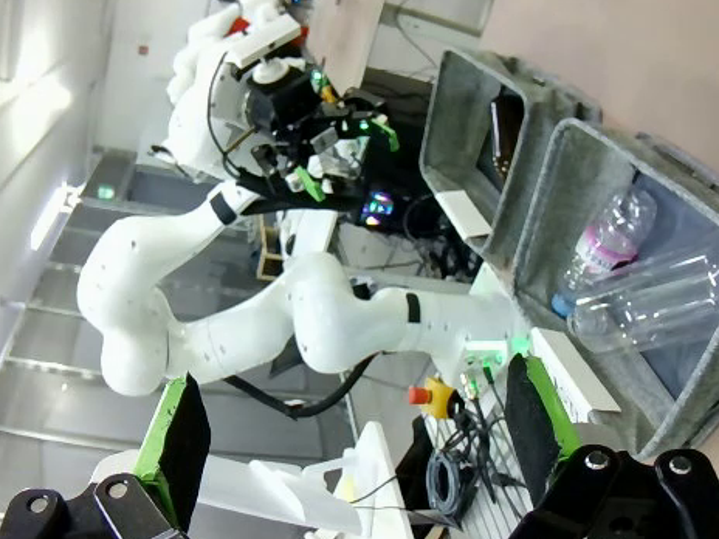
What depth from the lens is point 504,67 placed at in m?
0.766

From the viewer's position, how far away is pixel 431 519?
1147 millimetres

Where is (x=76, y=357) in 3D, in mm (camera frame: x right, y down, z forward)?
(-1993, 634, 3605)

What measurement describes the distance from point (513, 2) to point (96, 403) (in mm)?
3521

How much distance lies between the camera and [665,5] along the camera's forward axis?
0.504 metres

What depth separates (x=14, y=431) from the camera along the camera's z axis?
9.700 ft

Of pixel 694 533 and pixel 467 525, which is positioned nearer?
pixel 694 533

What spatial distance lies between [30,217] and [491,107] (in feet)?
13.178

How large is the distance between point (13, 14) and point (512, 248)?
3.428 metres

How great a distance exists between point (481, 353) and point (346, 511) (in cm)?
49.1

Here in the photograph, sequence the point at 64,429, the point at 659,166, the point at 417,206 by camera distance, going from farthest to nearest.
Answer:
the point at 64,429 > the point at 417,206 > the point at 659,166

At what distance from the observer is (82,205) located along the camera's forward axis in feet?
15.878

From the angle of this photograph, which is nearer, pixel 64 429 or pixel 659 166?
pixel 659 166

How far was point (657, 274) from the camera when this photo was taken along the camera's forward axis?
485 millimetres

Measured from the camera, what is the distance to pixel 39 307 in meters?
3.764

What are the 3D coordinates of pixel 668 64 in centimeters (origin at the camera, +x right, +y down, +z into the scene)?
(32.5, -21.1, 50.0)

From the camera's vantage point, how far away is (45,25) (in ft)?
10.834

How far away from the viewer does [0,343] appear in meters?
3.289

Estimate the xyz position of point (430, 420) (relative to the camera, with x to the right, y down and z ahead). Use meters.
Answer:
(0.157, 0.334, 1.209)

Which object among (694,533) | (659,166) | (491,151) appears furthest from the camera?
(491,151)

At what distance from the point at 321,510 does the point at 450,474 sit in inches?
11.64

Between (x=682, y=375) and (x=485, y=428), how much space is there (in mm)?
552

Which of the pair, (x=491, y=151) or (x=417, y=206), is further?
(x=417, y=206)
